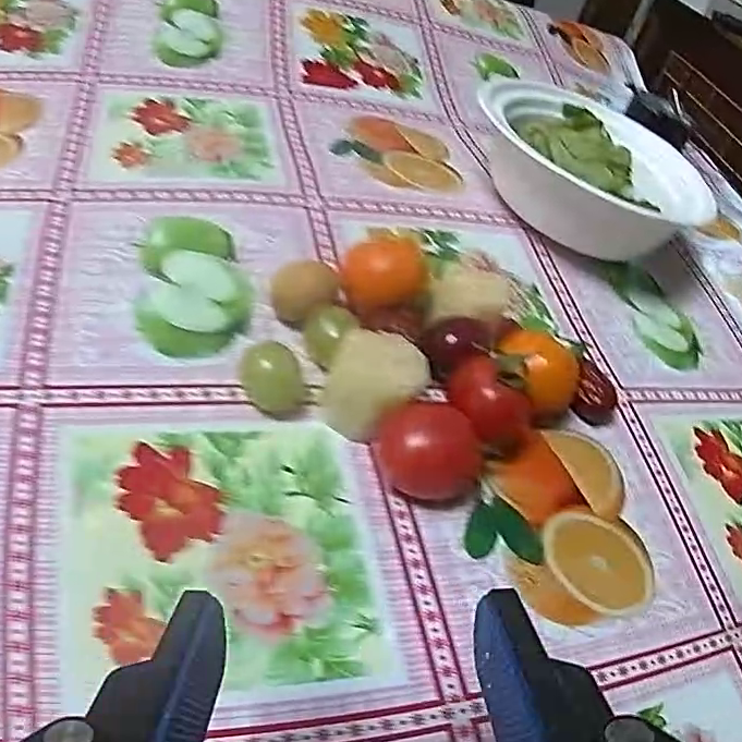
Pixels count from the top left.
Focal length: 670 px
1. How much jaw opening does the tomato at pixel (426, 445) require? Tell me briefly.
About 3.6 cm across.
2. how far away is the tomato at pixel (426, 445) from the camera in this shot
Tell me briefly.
Roughly 21.5 cm.
